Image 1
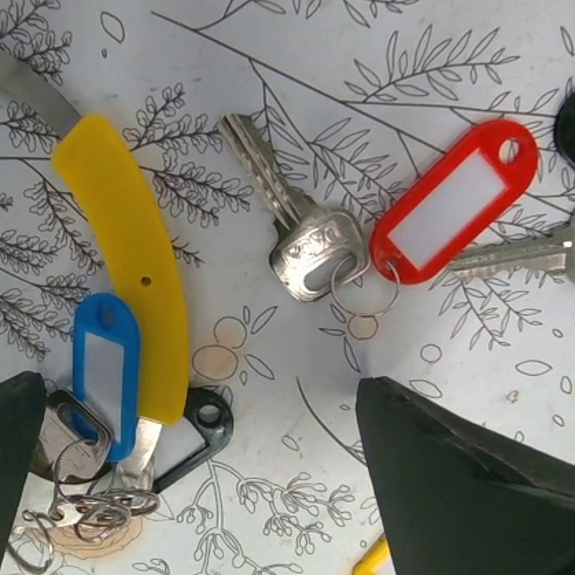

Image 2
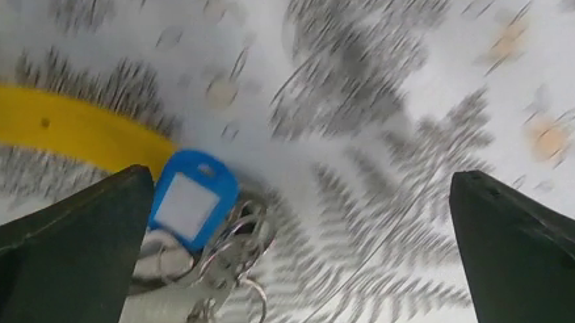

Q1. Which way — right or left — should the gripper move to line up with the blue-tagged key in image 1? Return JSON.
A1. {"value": "left"}

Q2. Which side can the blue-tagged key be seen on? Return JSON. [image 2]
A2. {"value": "left"}

